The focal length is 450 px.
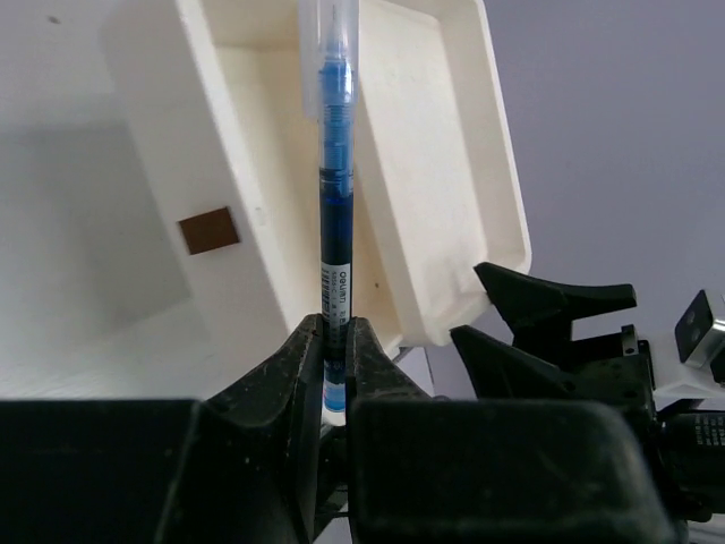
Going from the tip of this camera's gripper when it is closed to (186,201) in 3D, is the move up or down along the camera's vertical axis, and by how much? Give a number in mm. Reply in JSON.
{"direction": "up", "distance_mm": 59}

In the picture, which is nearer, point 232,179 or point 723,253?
point 232,179

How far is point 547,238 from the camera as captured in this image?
0.641m

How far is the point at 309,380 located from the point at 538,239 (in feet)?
2.020

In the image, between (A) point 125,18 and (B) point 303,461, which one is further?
(A) point 125,18

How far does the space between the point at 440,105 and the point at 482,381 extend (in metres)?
0.241

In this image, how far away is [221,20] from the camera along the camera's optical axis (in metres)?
0.261

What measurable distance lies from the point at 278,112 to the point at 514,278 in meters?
0.229

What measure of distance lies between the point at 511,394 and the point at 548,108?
17.42 inches

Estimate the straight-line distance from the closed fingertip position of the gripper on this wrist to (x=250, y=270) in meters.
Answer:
0.106

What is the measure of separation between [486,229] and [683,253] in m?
0.291

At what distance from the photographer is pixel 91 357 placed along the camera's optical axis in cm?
36.6

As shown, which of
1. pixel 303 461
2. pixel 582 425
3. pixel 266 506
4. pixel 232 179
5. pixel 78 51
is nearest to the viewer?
pixel 582 425

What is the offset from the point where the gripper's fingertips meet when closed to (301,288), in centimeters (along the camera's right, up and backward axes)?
(-3.5, 0.7, -19.3)

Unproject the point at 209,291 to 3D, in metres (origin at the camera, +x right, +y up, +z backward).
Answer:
(-0.088, -0.009, -0.268)

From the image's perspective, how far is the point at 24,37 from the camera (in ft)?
1.140

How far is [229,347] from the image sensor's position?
28.1 centimetres

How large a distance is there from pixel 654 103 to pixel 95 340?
2.134 ft

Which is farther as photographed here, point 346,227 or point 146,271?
point 146,271

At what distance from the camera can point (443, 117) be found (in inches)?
15.78

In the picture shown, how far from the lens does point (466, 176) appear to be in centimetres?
43.1

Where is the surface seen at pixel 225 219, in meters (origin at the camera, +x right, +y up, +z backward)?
(-0.067, 0.030, -0.232)

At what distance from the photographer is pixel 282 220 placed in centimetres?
33.0

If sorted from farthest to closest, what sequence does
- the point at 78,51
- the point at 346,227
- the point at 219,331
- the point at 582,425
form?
the point at 78,51, the point at 219,331, the point at 346,227, the point at 582,425

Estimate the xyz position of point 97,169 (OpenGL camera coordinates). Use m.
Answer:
(-0.223, 0.093, -0.384)

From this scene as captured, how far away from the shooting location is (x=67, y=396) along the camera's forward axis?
13.77 inches

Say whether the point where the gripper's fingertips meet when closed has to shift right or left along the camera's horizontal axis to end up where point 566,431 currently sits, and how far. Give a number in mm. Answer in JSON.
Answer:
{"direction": "right", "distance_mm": 21}
